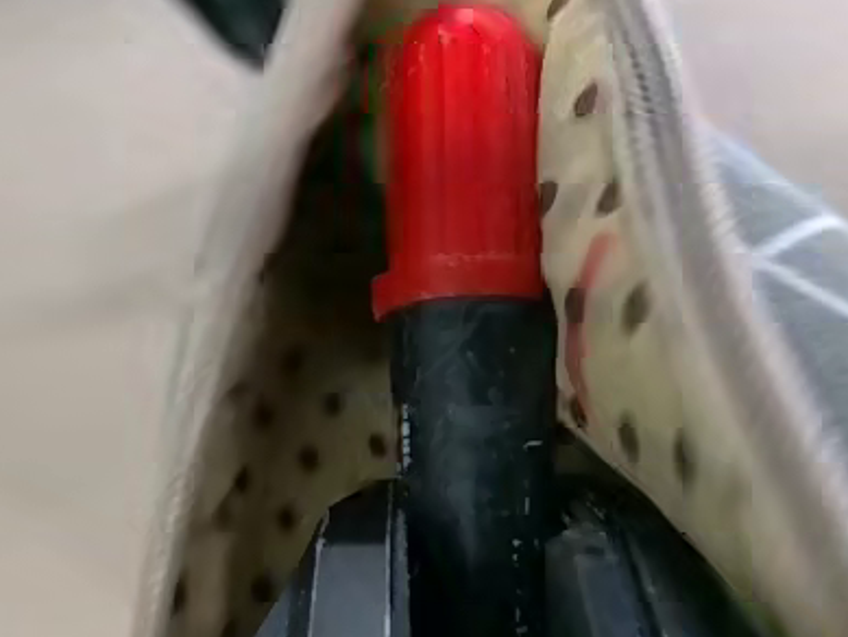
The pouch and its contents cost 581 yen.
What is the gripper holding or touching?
A black marker with a red cap
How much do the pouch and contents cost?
581 yen
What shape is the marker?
Long cylinder
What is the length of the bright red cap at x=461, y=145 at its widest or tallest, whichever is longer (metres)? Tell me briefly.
0.030 m end to end.
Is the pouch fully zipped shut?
No, it's open
